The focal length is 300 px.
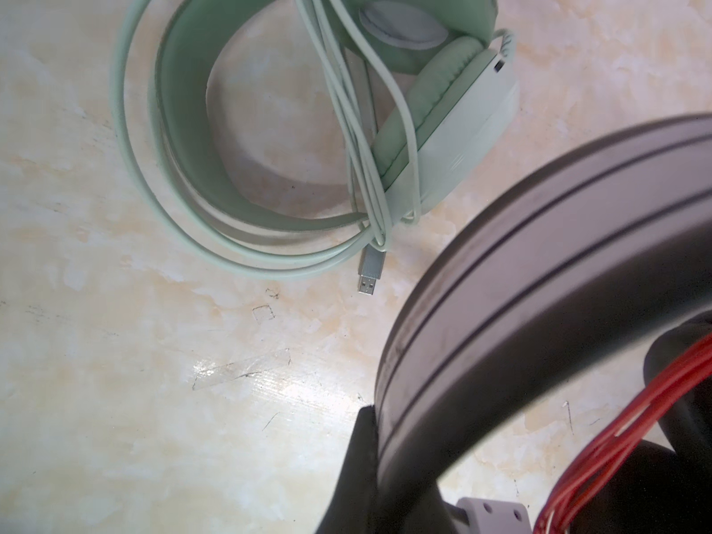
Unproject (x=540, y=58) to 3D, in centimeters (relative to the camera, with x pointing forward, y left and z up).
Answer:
(23.0, -15.5, 16.3)

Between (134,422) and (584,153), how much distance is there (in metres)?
0.290

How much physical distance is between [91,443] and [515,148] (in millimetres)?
375

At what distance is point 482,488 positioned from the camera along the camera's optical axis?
273mm

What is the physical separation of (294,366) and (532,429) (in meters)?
0.227

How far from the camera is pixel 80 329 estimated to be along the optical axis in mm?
215

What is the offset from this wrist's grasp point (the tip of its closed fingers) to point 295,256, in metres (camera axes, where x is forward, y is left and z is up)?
(0.112, 0.048, 0.054)

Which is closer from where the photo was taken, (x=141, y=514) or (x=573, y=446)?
(x=141, y=514)

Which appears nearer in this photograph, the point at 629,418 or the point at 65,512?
the point at 629,418

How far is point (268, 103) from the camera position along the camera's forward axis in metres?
0.210

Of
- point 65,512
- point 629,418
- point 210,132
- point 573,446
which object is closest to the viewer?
point 629,418

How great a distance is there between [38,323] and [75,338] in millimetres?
22

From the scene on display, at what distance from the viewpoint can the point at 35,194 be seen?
0.663 ft

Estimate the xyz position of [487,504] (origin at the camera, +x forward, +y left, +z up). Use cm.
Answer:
(12.7, -5.7, -9.4)

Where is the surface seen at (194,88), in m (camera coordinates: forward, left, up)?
(0.184, 0.096, 0.100)

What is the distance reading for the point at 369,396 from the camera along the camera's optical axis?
0.812 ft

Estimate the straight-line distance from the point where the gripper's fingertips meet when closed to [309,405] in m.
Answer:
0.161

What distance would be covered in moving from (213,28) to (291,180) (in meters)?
0.090

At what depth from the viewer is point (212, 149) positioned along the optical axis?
200mm

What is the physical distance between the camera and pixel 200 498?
0.240m

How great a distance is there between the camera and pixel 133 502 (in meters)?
0.235

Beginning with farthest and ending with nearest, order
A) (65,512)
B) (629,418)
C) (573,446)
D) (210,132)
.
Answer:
(573,446), (65,512), (210,132), (629,418)

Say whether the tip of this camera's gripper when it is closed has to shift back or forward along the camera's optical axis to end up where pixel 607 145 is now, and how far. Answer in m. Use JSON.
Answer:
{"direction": "back", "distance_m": 0.043}

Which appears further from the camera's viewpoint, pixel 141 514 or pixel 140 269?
pixel 141 514

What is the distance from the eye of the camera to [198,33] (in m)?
0.167

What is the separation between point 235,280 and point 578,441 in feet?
1.132

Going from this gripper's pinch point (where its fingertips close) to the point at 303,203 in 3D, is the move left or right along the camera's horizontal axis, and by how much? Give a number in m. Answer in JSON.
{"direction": "left", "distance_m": 0.046}
